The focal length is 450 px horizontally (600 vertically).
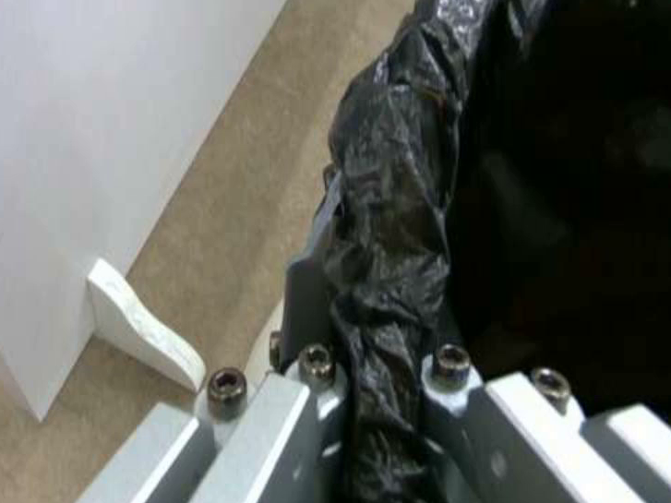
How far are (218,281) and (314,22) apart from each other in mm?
505

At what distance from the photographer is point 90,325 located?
20.46 inches

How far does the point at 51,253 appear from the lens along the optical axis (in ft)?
1.278

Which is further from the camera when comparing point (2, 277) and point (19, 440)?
point (19, 440)

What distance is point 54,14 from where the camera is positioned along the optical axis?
0.985 feet

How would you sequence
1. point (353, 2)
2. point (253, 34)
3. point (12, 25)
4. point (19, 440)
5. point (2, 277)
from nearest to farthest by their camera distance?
1. point (12, 25)
2. point (2, 277)
3. point (19, 440)
4. point (253, 34)
5. point (353, 2)

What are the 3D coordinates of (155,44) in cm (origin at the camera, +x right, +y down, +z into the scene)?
(-18.6, -16.0, 45.5)

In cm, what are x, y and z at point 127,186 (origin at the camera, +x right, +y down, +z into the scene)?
(-23.5, -5.5, 49.9)

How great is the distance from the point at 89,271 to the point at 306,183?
365 mm

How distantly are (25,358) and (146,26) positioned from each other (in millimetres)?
262

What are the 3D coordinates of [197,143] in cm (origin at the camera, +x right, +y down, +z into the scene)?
(-21.2, -12.5, 68.5)

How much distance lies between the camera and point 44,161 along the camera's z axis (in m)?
0.340

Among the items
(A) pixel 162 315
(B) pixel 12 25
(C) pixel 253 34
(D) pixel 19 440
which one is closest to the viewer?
(B) pixel 12 25

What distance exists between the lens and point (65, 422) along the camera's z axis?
19.50 inches

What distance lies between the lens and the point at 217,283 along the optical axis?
24.50 inches

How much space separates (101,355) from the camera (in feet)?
1.759

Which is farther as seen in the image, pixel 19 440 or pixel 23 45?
pixel 19 440

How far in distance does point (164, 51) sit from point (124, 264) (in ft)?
0.688

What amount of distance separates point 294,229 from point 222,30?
0.241 meters

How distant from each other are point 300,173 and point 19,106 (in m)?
0.481

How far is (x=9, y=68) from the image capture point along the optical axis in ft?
0.910

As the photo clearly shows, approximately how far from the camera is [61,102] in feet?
1.112
